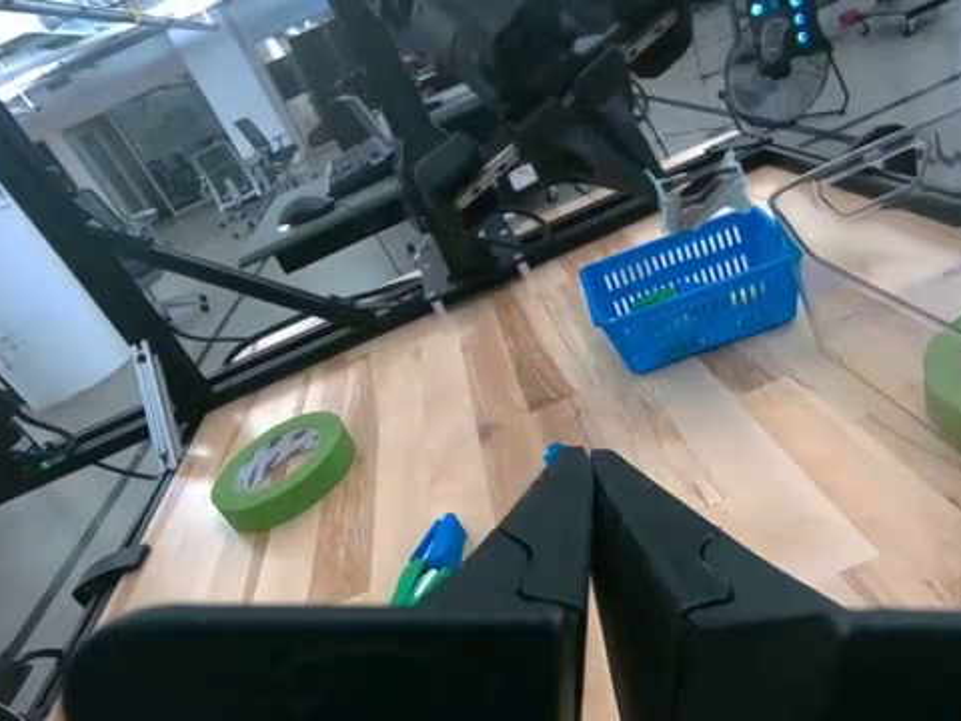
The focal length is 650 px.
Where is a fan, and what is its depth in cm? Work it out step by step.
Location: (777, 67)
Endpoints: (725, 64), (835, 64)
Size in pixels = 835 − 725 = 110 px
Physical size ≈ 60.0 cm
Distance from the camera = focal length × physical size / size in pixels = 650 × 60.0 / 110 = 354.5 cm
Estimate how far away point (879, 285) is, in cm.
45.5
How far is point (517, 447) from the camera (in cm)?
46.8
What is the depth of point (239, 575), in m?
0.47
